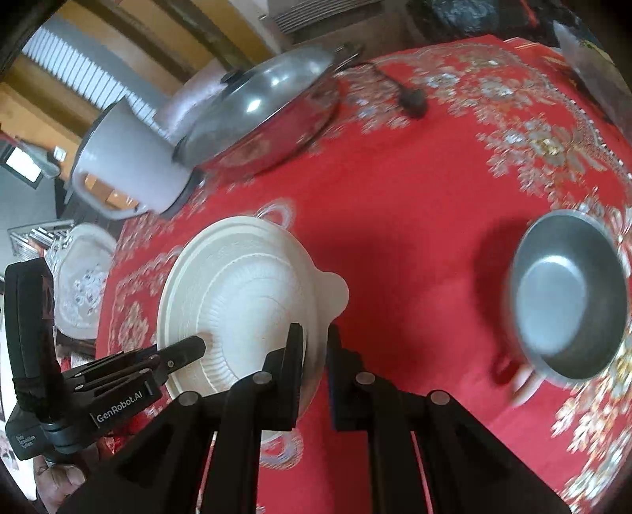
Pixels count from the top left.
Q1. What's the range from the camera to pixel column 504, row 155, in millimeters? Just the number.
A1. 155

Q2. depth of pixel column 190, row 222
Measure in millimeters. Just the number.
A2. 359

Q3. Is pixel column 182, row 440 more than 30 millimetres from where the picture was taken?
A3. yes

